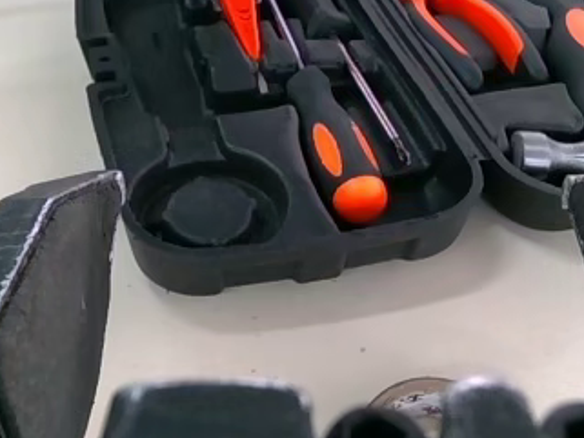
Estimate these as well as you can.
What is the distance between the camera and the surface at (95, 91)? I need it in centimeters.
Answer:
29.4
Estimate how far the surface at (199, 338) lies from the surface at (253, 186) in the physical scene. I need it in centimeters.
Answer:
6.3
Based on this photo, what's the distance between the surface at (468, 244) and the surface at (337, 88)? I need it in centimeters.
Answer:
9.5
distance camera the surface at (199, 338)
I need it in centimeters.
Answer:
24.9
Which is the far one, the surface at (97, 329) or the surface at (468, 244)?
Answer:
surface at (468, 244)
